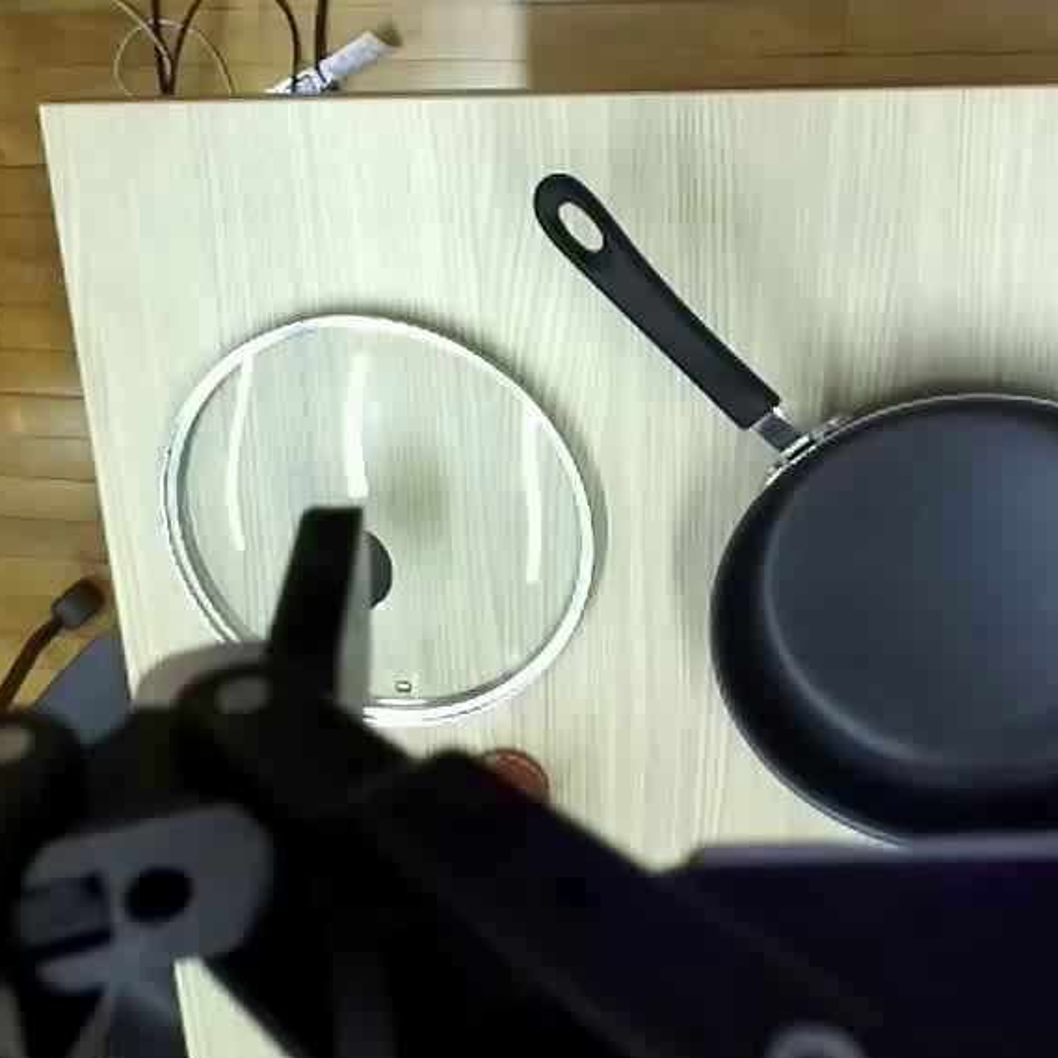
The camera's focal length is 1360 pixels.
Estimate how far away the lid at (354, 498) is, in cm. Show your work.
Physical size ≈ 27.9 cm
Edges: (184, 404), (578, 623)
Size in pixels = √((578 − 184)² + (623 − 404)²) = 451 px
Distance = focal length × physical size / size in pixels = 1360 × 27.9 / 451 = 84.1 cm
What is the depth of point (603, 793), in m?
0.881
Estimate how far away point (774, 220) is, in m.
0.729
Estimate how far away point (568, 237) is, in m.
0.684
